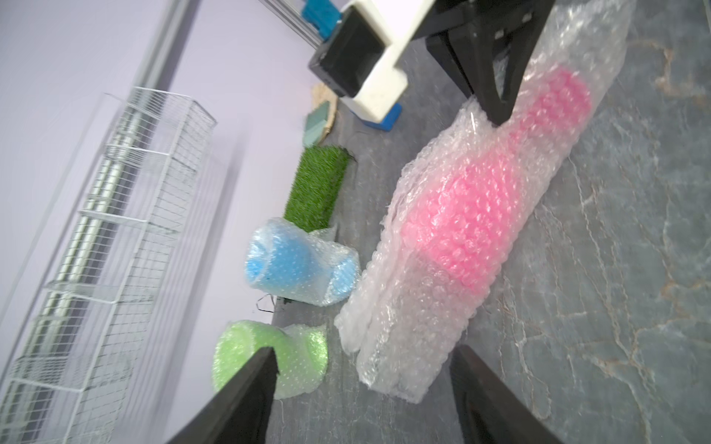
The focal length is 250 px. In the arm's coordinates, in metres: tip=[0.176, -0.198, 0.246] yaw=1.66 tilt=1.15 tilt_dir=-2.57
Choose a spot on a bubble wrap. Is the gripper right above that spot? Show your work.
Bubble wrap: pixel (472, 185)
Where the gripper would land: (536, 356)
Error right in the image ≈ 0.029 m (measured in the arm's xy plane; from this camera angle, the point appears left of the landing spot)
Error up in the image ≈ 0.097 m
Image right, in the arm's axes = (cos(yaw), sin(yaw)) = (cos(1.66), sin(1.66)) = (-0.089, 0.996)
Image up, in the arm's axes = (-sin(yaw), cos(yaw)) = (-0.996, -0.089)
Move = error right × image right + error up × image up = 0.029 × (-0.089, 0.996) + 0.097 × (-0.996, -0.089) = (-0.099, 0.020) m
New position = tip + move = (0.176, -0.198) + (-0.099, 0.020) = (0.077, -0.178) m
Length of the move = √((-0.099)² + 0.020²) = 0.101 m
Lined up (within 0.02 m)? 0.101 ≥ 0.02, so no
